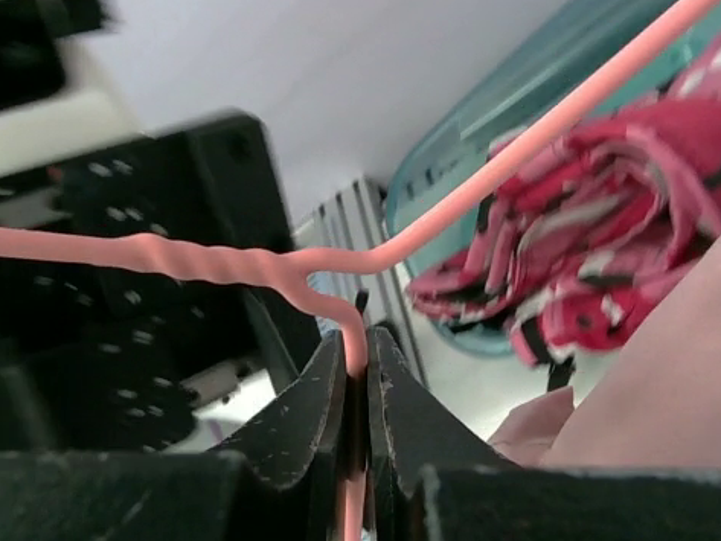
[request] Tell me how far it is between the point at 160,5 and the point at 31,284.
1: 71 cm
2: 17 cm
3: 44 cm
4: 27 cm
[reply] 3: 44 cm
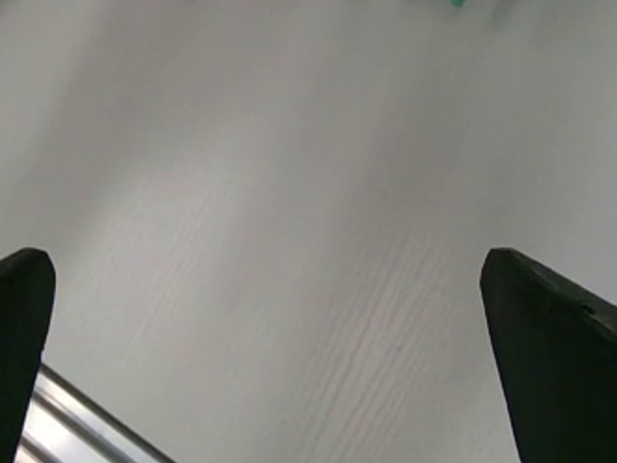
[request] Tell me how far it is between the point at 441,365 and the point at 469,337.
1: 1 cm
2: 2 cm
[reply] 2: 2 cm
